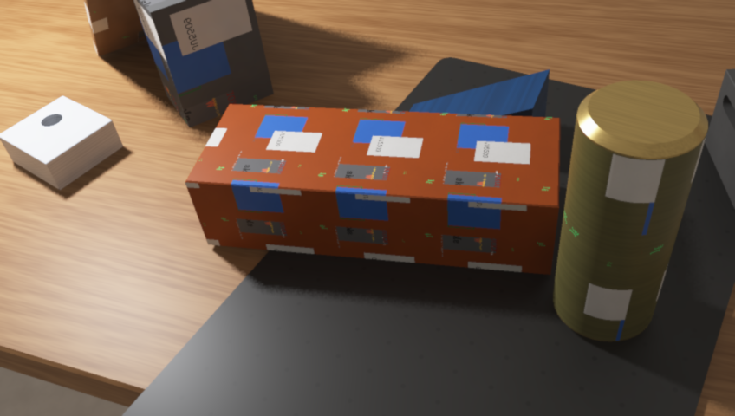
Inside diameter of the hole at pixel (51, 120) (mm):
16
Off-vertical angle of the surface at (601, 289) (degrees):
0
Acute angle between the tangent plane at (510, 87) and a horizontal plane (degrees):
26
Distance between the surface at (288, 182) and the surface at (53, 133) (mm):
225
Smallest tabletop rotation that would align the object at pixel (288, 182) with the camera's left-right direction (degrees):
12
